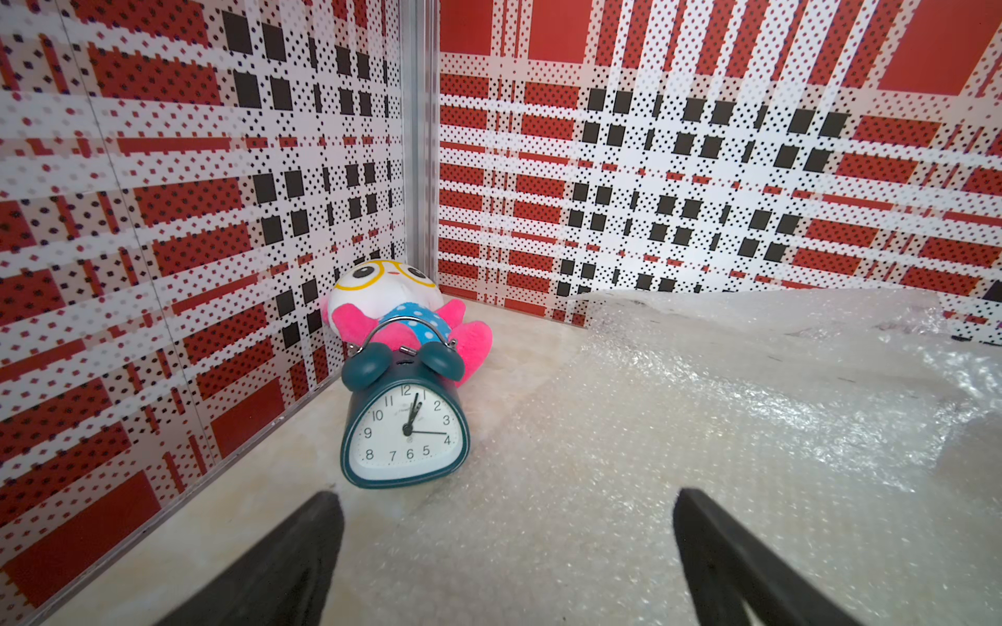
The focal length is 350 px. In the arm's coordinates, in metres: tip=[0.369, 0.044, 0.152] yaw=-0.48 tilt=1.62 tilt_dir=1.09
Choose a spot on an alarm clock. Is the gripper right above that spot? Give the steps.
Alarm clock: at (404, 434)
Spot straight below the gripper: below the picture
Error right in the picture ≈ -0.059 m
Error up in the picture ≈ 0.125 m
Picture right, in the arm's axes = (cos(yaw), sin(yaw)) = (cos(-0.48), sin(-0.48)) = (0.887, -0.462)
Picture up, in the arm's axes = (-sin(yaw), cos(yaw)) = (0.462, 0.887)
Move = error right × picture right + error up × picture up = -0.059 × (0.887, -0.462) + 0.125 × (0.462, 0.887) = (0.005, 0.138) m
Goal = tip + move = (0.369, 0.044) + (0.005, 0.138) = (0.374, 0.182) m
Distance to move = √(0.005² + 0.138²) = 0.138 m
Lined up (within 0.02 m)? 0.138 ≥ 0.02, so no
